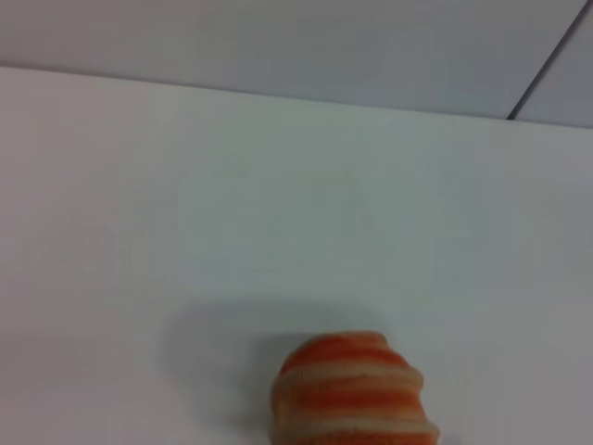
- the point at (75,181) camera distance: 28.8 cm
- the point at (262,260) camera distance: 27.7 cm
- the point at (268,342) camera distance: 25.3 cm
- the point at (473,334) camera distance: 27.0 cm
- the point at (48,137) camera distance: 30.2 cm
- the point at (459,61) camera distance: 32.5 cm
